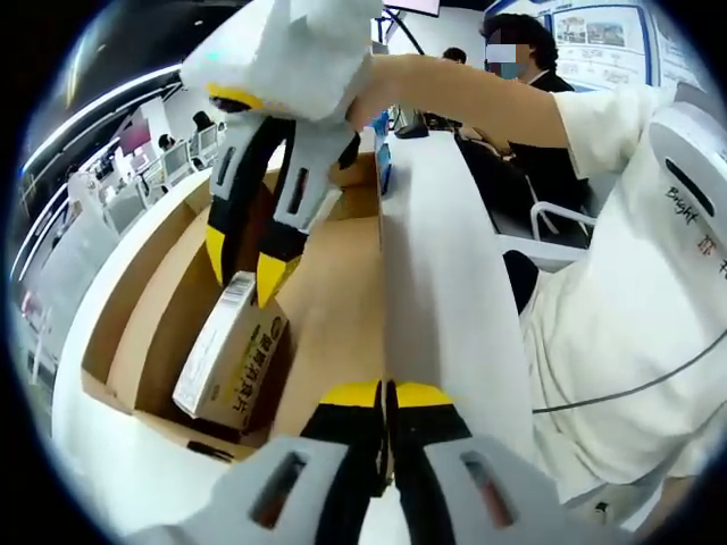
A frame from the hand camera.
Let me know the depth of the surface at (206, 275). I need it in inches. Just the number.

6

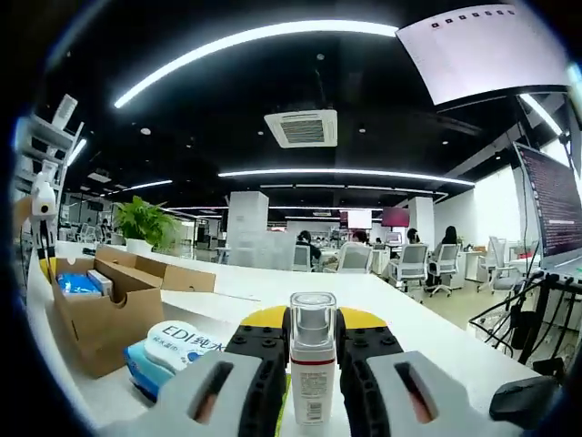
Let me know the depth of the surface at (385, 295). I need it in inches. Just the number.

22

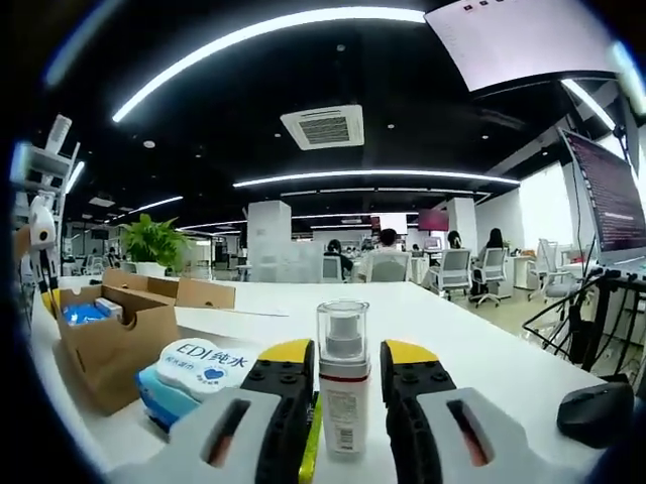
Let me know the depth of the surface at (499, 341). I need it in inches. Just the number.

9

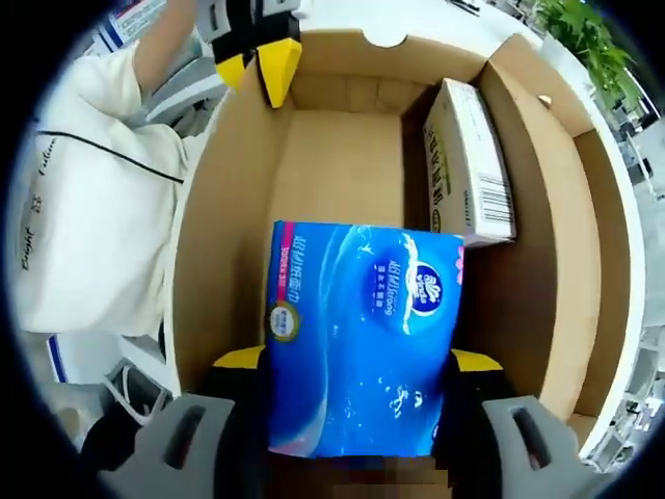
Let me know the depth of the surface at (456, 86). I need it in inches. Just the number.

4

